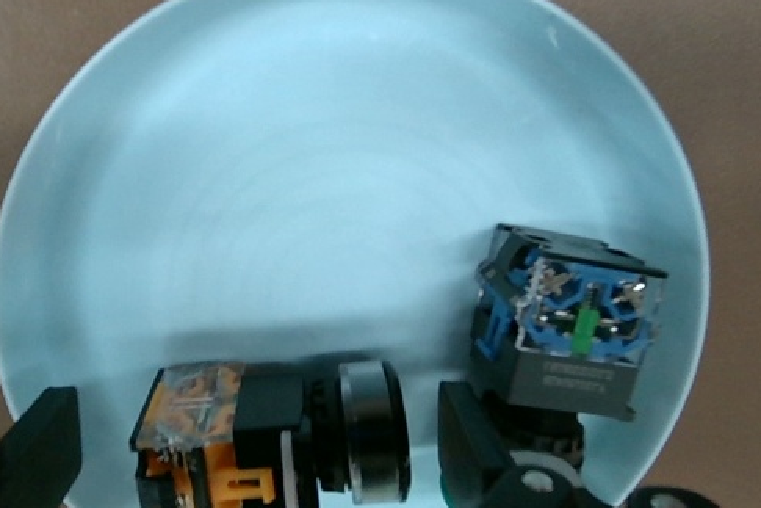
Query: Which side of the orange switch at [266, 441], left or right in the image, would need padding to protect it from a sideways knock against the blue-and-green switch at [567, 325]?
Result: Right
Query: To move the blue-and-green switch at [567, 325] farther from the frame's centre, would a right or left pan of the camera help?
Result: Left
